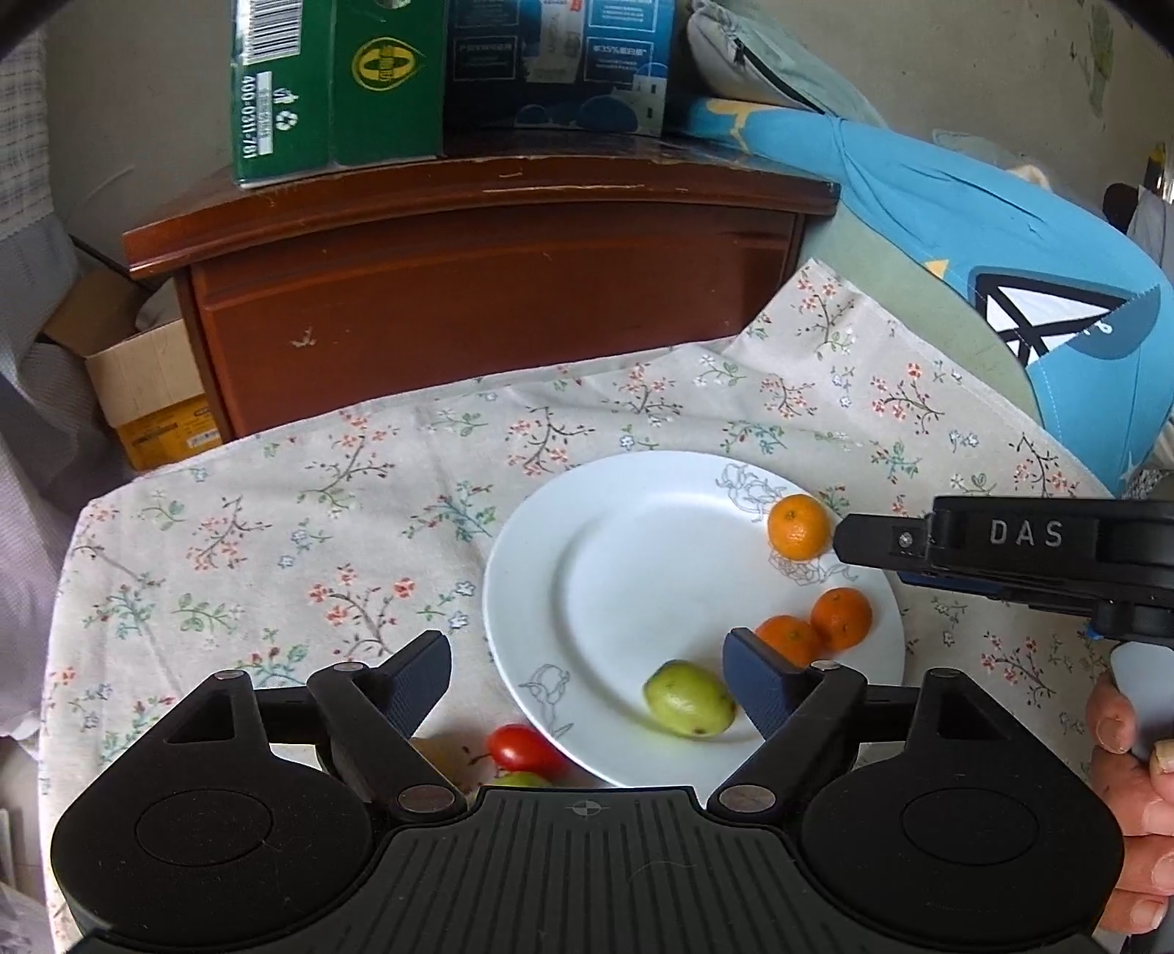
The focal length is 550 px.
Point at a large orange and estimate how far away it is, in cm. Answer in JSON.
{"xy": [797, 521], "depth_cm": 26.2}
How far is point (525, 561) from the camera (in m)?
0.254
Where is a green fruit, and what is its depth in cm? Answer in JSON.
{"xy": [687, 697], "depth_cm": 19.6}
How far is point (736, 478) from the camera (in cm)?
31.0
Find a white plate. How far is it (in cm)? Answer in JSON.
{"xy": [633, 561], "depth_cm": 27.0}
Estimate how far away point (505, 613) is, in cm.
23.0
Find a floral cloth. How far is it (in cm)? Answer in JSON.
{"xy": [299, 548], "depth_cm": 26.3}
